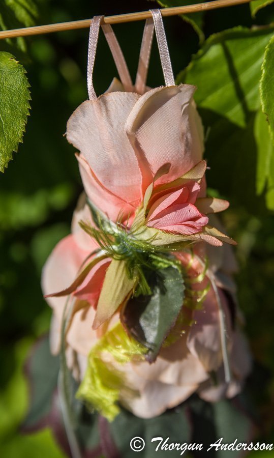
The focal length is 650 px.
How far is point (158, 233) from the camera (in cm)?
27.8
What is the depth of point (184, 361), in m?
0.323
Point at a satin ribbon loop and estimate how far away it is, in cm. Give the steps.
Pixel: (114, 53)
Endpoints: (97, 16), (125, 90)
Span in the image = sqrt((125 - 97)^2 + (90 - 16)^2) = 79 px
Real span: about 3.6 cm
Depth = focal length * real span / span in the image = 650 * 3.6 / 79 = 29.6 cm
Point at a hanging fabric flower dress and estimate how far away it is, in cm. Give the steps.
Pixel: (143, 251)
Endpoints: (152, 12), (155, 416)
Span in the image = sqrt((155 - 152)^2 + (416 - 12)^2) = 404 px
Real span: about 18.9 cm
Depth = focal length * real span / span in the image = 650 * 18.9 / 404 = 30.4 cm
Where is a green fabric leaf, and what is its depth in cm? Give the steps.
Pixel: (156, 311)
Endpoints: (146, 356), (175, 268)
Span in the image = sqrt((175 - 146)^2 + (356 - 268)^2) = 93 px
Real span: about 4.4 cm
Depth = focal length * real span / span in the image = 650 * 4.4 / 93 = 30.8 cm
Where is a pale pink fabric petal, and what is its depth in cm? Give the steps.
Pixel: (107, 142)
Endpoints: (95, 100), (127, 201)
Span in the image = sqrt((127 - 95)^2 + (201 - 100)^2) = 106 px
Real span: about 4.5 cm
Depth = focal length * real span / span in the image = 650 * 4.5 / 106 = 27.6 cm
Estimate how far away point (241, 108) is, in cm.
34.6
